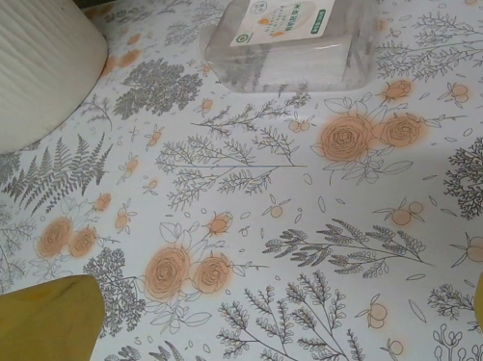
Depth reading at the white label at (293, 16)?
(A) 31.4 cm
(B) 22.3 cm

A

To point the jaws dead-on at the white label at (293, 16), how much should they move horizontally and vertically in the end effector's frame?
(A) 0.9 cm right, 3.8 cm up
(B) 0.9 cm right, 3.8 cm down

A

